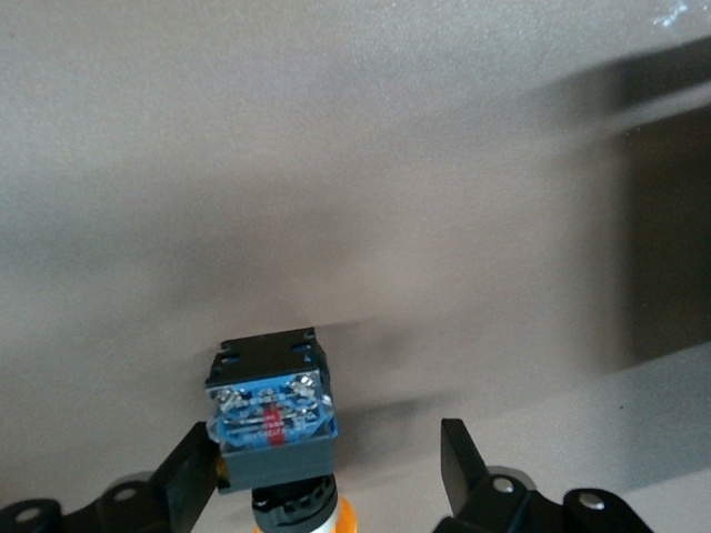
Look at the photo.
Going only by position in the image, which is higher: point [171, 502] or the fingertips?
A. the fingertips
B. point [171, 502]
A
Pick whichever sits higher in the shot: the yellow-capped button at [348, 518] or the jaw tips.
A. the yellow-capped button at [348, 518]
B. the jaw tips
B
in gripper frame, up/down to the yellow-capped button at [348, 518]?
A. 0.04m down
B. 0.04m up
A
